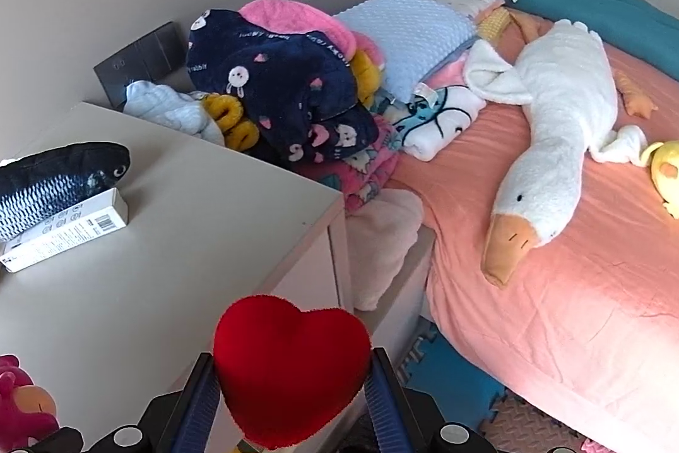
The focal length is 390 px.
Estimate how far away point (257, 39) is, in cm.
51.7
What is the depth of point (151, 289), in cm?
27.4
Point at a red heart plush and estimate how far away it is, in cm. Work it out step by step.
Position in the image: (290, 369)
Edge pixels: (214, 361), (358, 389)
Apparent size = √((358 − 214)² + (389 − 361)²) = 147 px
Physical size ≈ 4.3 cm
Depth = focal length × physical size / apparent size = 390 × 4.3 / 147 = 11.4 cm
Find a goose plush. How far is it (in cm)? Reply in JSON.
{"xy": [560, 78], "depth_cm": 59.3}
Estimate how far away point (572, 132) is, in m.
0.552
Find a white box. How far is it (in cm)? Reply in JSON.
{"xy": [101, 215], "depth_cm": 30.1}
